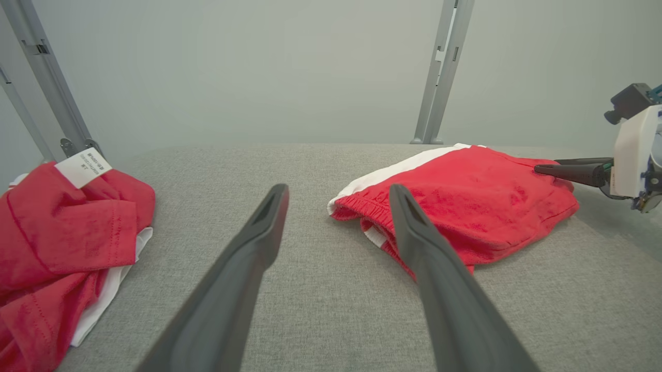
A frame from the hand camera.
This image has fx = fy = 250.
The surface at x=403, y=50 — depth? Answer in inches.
Estimated at 25.7in.

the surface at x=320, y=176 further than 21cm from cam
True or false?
True.

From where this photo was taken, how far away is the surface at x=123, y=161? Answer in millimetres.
The surface at x=123, y=161 sits about 406mm away.

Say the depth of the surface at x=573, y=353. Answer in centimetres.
The depth is 17.0cm.

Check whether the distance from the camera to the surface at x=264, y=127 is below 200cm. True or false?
True.

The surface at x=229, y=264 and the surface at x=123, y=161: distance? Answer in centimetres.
It's about 46.5cm.

